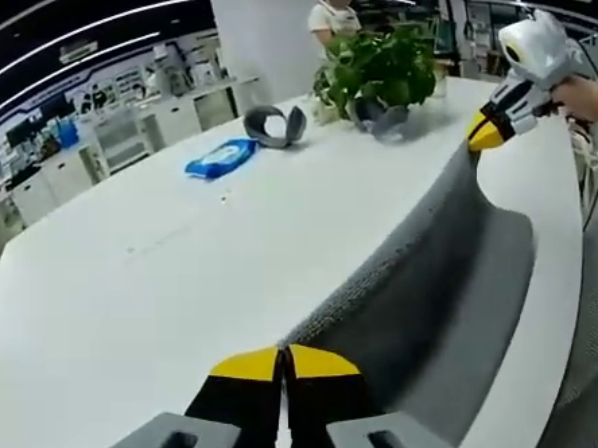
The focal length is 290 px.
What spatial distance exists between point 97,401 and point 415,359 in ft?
1.097

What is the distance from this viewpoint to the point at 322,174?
55.4 centimetres

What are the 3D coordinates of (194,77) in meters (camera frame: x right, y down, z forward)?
(-1.358, -1.906, 3.189)

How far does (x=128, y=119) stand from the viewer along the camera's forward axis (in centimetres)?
219.6

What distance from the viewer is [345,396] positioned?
0.233 feet

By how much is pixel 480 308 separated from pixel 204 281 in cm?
33.1

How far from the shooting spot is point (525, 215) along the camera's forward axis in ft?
1.102

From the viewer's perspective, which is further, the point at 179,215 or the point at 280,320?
the point at 179,215

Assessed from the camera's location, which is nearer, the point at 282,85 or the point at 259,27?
the point at 259,27

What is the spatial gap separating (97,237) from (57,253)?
0.447 ft

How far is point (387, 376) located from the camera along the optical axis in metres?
0.204

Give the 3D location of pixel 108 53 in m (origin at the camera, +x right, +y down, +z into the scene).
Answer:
(-3.826, -3.413, 3.997)

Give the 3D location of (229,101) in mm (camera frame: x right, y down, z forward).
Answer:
(-983, -1735, 3706)

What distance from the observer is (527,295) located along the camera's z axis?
9.45 inches

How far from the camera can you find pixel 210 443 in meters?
0.048

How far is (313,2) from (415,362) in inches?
155.26

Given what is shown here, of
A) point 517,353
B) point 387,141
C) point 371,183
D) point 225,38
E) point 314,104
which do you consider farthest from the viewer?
point 225,38

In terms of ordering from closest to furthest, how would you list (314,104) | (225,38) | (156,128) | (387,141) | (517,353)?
(517,353), (387,141), (314,104), (156,128), (225,38)

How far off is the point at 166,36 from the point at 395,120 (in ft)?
19.599

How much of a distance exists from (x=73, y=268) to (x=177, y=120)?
2423 mm

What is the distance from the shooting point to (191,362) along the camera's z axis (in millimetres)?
257

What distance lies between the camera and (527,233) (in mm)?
304

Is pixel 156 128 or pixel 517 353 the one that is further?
pixel 156 128
